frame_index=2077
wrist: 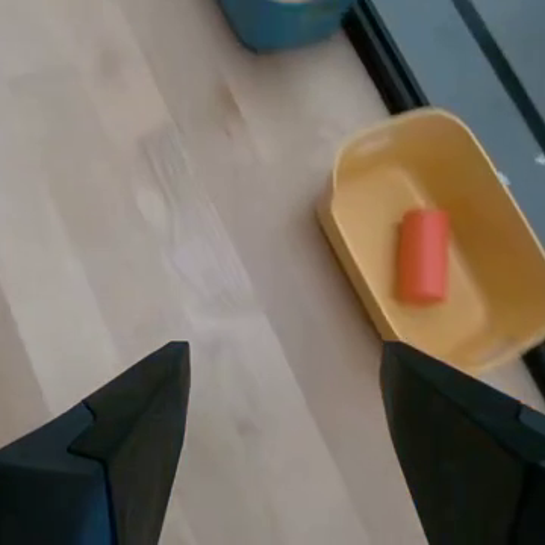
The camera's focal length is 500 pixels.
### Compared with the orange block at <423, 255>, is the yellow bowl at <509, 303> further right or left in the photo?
right

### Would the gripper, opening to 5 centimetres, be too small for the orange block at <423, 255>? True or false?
False.

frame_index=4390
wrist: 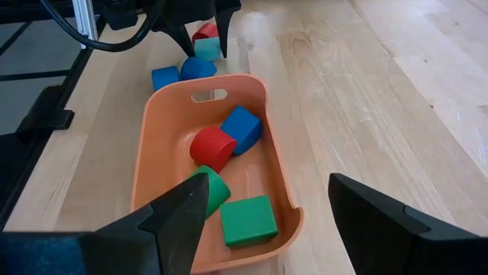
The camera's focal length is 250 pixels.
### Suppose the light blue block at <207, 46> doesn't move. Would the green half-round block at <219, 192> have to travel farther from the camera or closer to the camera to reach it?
farther

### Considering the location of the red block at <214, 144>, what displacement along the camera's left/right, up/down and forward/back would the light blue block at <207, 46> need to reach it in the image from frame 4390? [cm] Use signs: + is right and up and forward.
[2.4, -12.7, -11.6]

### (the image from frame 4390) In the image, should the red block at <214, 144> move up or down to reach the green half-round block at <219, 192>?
down

